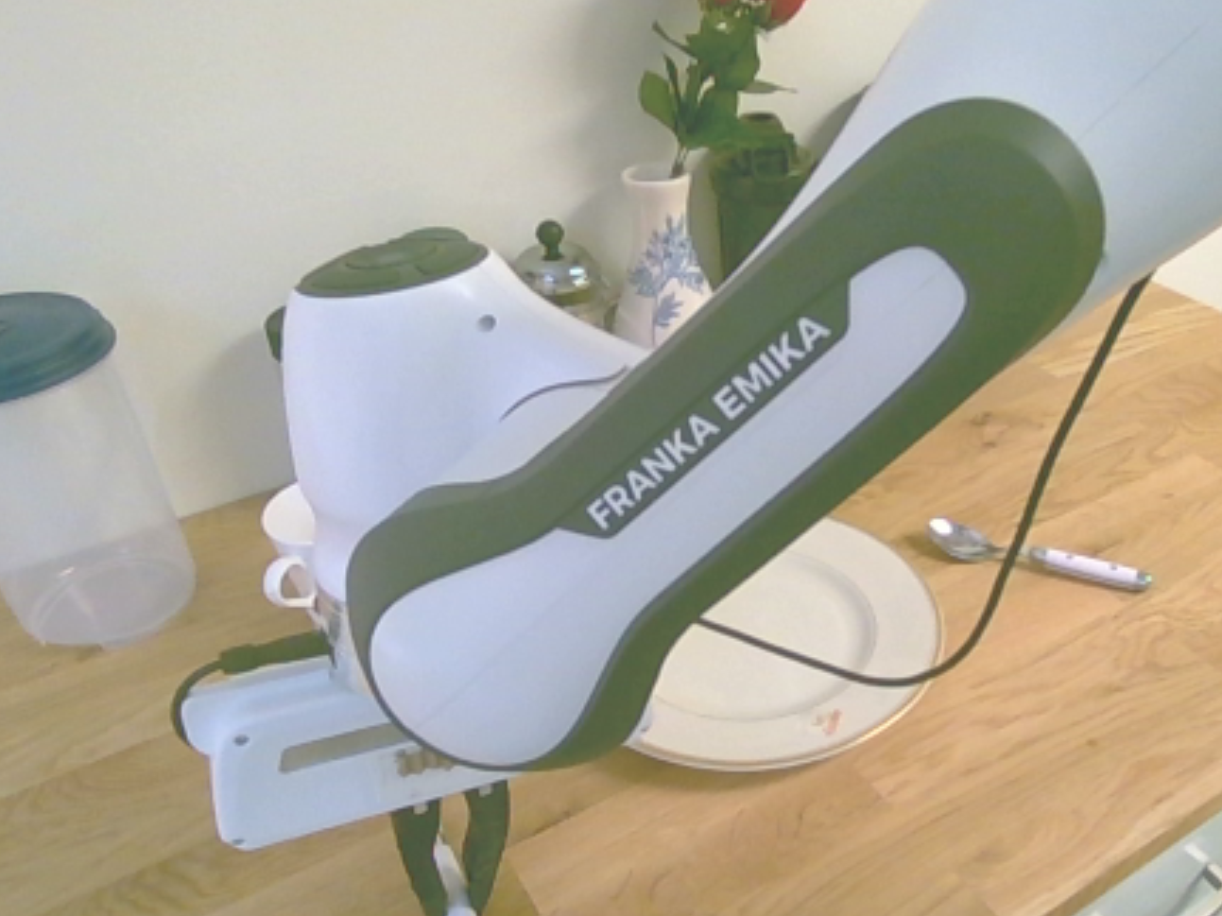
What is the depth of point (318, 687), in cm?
46.6
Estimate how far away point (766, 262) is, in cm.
26.8
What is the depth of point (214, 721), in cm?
45.3
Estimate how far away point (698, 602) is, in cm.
30.5
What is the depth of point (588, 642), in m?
0.310
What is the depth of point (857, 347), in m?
0.269
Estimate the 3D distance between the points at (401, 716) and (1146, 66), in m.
0.264
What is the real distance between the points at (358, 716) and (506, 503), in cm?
21.6
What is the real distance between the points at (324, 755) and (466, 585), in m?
0.218
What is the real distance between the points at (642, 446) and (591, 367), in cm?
11.8
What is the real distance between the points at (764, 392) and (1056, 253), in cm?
7.5
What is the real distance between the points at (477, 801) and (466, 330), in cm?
25.2
